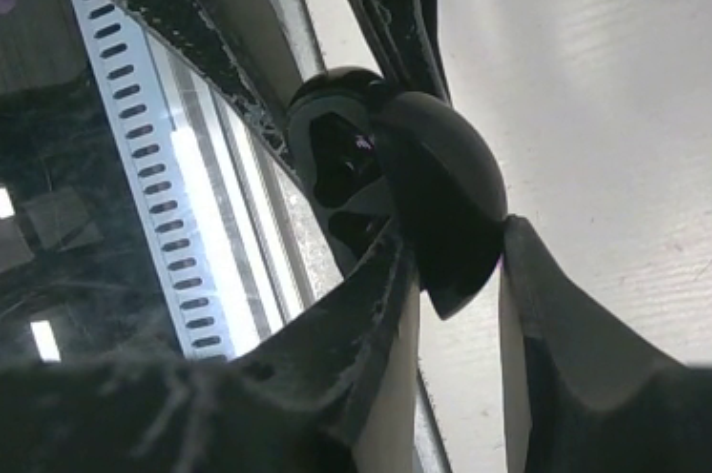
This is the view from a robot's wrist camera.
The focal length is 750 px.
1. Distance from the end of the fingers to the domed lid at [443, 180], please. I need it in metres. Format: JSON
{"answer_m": 0.023}
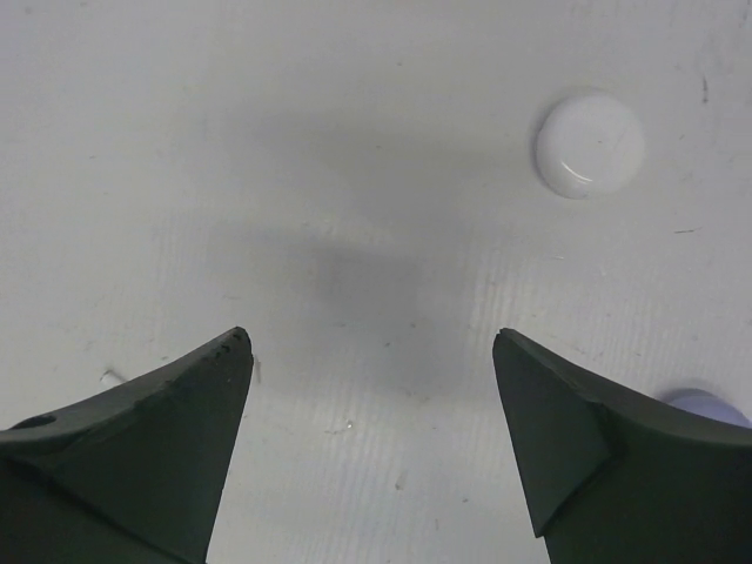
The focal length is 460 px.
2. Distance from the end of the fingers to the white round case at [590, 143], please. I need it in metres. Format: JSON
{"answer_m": 0.142}
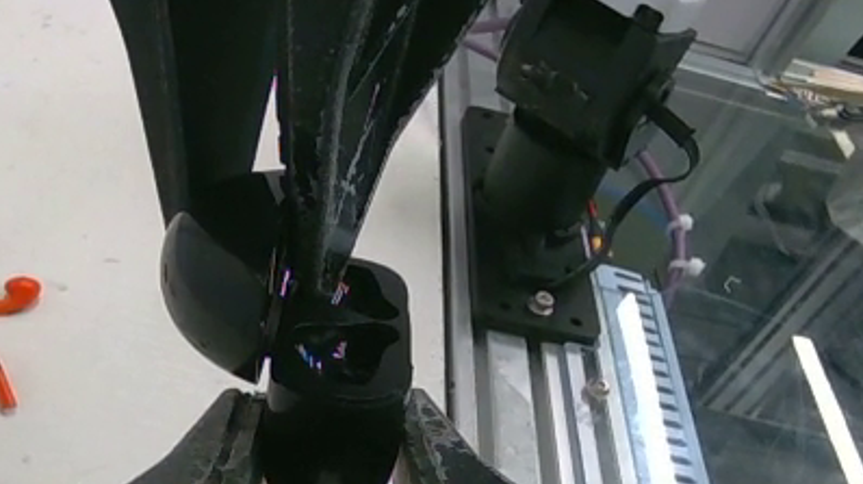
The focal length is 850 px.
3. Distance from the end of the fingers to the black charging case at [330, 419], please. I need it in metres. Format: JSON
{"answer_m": 0.036}
